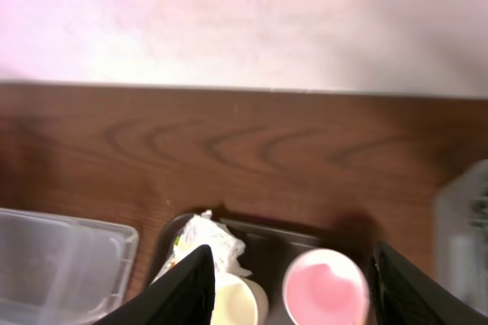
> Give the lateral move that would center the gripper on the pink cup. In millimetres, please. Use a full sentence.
Measured sideways from the fingers, the position of the pink cup is 38 mm right.
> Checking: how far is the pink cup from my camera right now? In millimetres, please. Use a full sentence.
The pink cup sits 281 mm from the camera.
